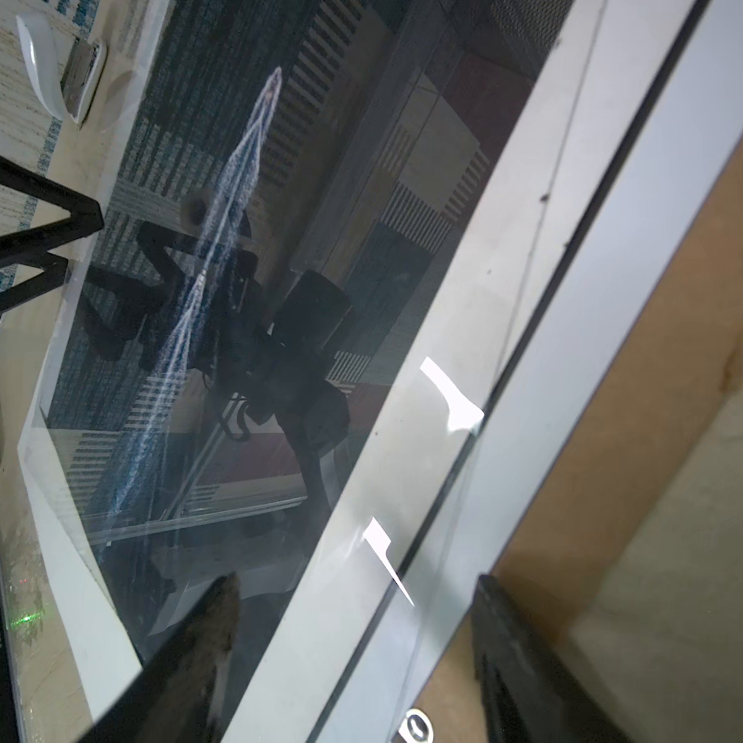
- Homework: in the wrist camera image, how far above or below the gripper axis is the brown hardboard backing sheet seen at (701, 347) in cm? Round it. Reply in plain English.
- About 6 cm up.
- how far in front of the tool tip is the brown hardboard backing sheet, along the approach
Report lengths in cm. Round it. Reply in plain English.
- 1 cm.
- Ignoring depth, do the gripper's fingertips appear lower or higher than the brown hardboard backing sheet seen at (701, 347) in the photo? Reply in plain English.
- In the photo, the gripper's fingertips appear lower than the brown hardboard backing sheet seen at (701, 347).
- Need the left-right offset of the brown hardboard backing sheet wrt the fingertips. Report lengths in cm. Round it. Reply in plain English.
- From here, 7 cm to the right.
